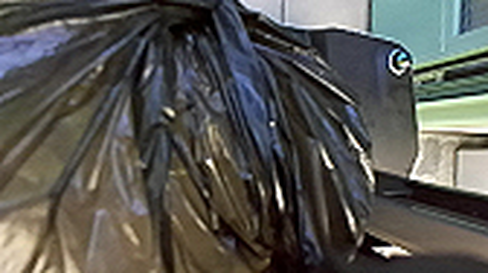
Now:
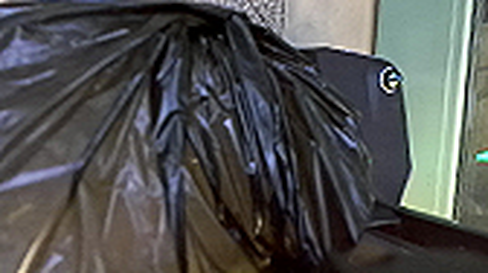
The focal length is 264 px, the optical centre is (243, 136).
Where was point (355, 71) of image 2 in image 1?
[364, 53]
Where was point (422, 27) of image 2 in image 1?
[431, 9]
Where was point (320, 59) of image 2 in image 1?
[329, 42]
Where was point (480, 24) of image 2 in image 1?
out of view
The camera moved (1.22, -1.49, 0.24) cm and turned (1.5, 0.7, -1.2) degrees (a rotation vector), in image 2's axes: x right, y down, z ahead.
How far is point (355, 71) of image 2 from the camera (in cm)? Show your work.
Same point in image 1: (364, 53)
Lens distortion: small
Without the rotation = (364, 53) rotated by (-1.5, -0.7, 1.2) degrees = (361, 63)
Shift in y = 63 − 71 = -8 px, too small to triangulate
Depth ≈ 55.1 cm
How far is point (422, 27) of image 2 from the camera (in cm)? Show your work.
Same point in image 1: (431, 9)
Lens distortion: small
Without the rotation = (431, 9) rotated by (-1.5, -0.7, 1.2) degrees = (426, 22)
Shift in y = 22 − 27 = -5 px, too small to triangulate
Depth ≈ 72.2 cm
